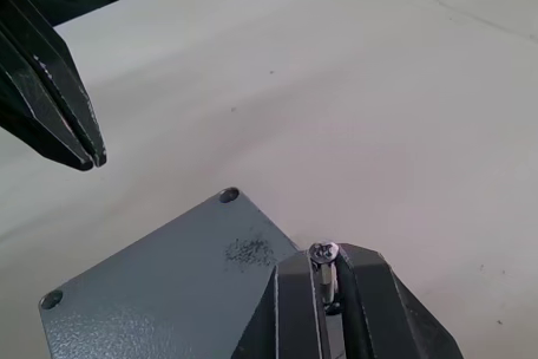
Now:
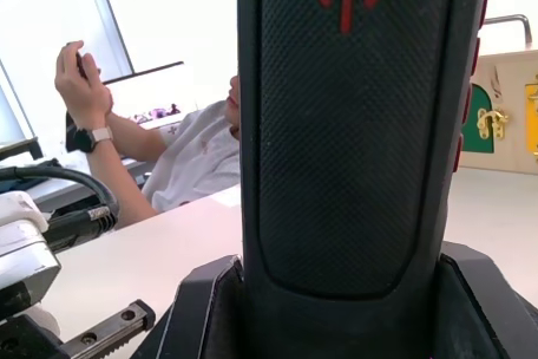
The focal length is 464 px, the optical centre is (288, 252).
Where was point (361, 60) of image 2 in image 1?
moved
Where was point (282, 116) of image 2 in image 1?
moved
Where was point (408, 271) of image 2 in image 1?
moved
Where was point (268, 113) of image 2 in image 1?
moved
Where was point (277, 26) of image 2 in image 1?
moved
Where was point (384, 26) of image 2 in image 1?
moved
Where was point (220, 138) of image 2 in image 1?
out of view
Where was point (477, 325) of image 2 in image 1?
on the gripper
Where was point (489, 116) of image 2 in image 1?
out of view
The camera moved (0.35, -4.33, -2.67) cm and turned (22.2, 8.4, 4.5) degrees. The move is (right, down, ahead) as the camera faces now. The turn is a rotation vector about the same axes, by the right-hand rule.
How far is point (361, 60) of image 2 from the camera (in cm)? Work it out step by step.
Match in image 1: it moved, so can't triangulate
Depth by eye ≈ 6.1 cm
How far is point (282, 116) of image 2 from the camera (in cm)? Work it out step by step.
Match in image 1: it moved, so can't triangulate
Depth by eye ≈ 6.5 cm
